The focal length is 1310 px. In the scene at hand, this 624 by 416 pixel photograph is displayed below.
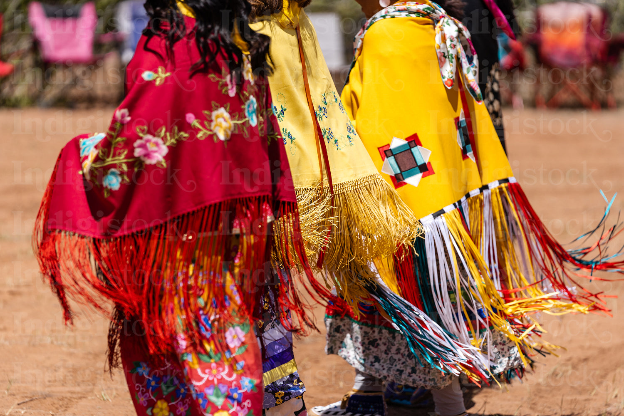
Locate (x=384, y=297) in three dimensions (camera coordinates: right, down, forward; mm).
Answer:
(214, 265, 3881)

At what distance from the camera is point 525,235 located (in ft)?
14.6

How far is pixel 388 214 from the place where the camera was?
11.7ft

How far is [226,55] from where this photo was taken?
2.84 metres

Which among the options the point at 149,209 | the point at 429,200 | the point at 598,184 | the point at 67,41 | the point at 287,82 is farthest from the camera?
the point at 67,41

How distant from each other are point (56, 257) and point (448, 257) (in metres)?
1.72

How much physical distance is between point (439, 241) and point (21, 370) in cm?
222

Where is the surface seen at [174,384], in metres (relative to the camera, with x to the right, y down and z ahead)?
(-0.32, 0.41, 3.04)

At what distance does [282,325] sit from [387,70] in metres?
1.04

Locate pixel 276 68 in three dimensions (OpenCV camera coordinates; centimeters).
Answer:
(-9, -35, 325)

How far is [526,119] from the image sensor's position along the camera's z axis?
22.4 meters

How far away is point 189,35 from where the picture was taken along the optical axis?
2.81 meters

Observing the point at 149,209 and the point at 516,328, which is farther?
the point at 516,328

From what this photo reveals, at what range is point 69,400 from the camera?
16.4ft

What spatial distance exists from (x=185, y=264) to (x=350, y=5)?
2569 cm

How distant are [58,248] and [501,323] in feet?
6.14

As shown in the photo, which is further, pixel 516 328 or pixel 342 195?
pixel 516 328

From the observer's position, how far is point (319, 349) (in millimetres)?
6609

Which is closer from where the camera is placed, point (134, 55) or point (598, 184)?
point (134, 55)

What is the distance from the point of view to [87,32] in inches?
781

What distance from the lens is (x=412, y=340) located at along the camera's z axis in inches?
155

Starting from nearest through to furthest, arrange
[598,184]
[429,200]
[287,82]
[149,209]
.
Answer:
[149,209] < [287,82] < [429,200] < [598,184]

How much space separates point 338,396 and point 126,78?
2.95 meters
